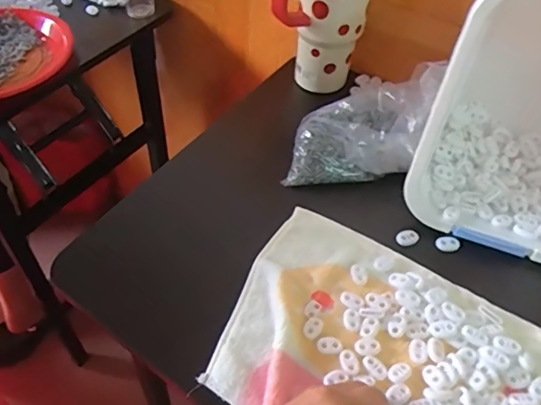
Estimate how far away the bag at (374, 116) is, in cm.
55.0
